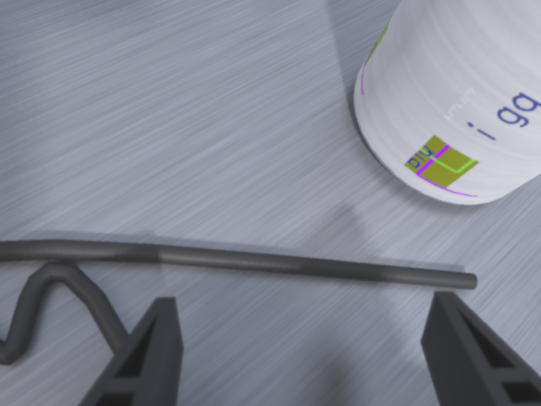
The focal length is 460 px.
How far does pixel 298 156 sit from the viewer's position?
15.9cm

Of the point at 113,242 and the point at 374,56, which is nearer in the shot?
the point at 113,242

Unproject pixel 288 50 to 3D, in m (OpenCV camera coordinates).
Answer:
(0.007, -0.058, 0.178)

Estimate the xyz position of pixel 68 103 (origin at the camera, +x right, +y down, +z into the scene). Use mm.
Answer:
(-64, -31, 148)

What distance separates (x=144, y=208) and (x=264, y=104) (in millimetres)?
57

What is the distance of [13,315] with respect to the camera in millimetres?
115

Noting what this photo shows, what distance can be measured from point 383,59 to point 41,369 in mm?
132

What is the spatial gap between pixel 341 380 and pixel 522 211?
98 mm

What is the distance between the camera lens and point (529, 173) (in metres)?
0.143

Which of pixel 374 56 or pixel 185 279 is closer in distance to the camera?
pixel 185 279

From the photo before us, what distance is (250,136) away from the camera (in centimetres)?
15.8

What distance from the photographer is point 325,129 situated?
167 mm

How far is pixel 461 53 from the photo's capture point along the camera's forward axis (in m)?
0.117

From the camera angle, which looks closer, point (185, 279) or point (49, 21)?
point (185, 279)

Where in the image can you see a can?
[487, 79]

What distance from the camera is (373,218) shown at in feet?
0.512

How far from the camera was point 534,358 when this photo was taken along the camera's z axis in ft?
0.487

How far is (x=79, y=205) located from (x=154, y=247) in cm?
2.7
